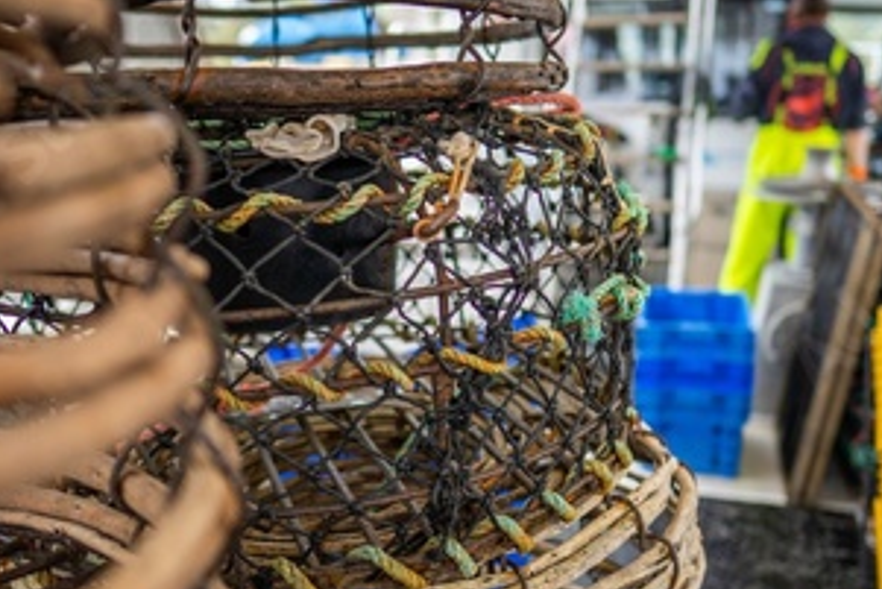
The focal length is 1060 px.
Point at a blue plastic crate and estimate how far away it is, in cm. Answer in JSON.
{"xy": [695, 326], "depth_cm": 392.8}
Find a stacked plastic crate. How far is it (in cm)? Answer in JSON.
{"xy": [695, 373], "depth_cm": 394.9}
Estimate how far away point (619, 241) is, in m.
1.62
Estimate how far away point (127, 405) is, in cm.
98.5
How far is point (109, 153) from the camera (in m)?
1.01
